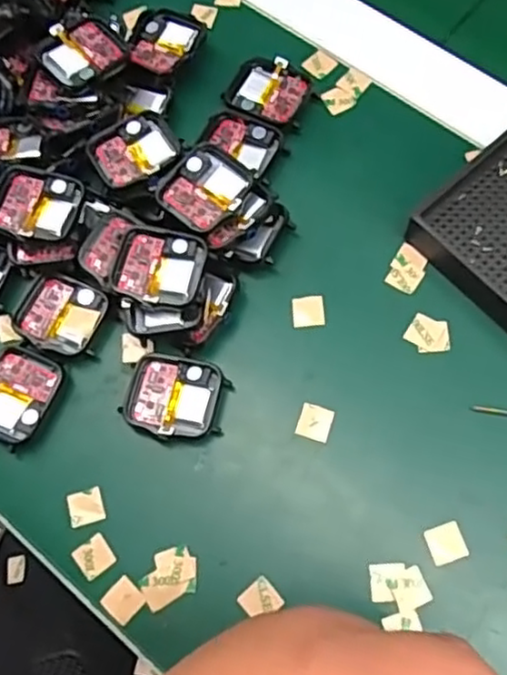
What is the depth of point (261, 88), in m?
0.37
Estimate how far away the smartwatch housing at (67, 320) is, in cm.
34.0
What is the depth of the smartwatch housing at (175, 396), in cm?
32.5
